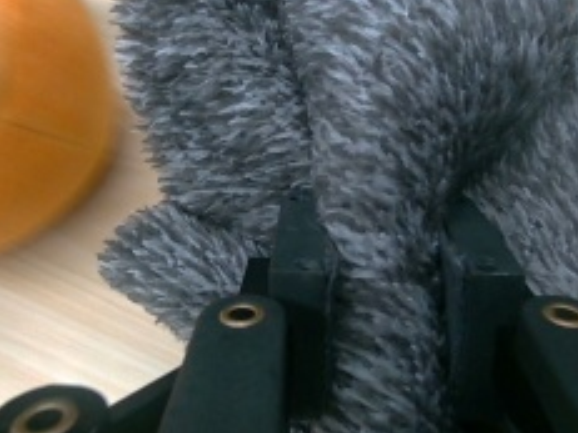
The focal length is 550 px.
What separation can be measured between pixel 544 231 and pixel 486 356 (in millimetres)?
47

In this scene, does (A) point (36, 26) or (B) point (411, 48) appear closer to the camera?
(B) point (411, 48)

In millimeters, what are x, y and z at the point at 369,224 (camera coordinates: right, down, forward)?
(12, 1, 83)

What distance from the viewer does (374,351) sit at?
0.081 m

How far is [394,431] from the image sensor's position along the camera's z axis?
0.078 meters

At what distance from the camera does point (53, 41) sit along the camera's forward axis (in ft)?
0.543

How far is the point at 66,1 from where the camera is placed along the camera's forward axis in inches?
6.89

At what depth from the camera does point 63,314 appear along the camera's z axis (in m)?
0.205

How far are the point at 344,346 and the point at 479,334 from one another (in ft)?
0.065

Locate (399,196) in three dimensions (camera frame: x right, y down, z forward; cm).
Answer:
(1.7, -0.3, 8.1)

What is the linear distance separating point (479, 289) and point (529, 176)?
0.172 ft

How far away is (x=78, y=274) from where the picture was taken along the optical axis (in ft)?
0.688

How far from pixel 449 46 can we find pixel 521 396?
0.051 metres

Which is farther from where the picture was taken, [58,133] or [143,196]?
[143,196]

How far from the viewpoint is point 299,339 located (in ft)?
0.250

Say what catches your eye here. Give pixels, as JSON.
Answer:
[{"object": "cloth", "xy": [399, 53]}]

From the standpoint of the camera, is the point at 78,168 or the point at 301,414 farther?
the point at 78,168

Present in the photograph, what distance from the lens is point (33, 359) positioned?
0.200 meters
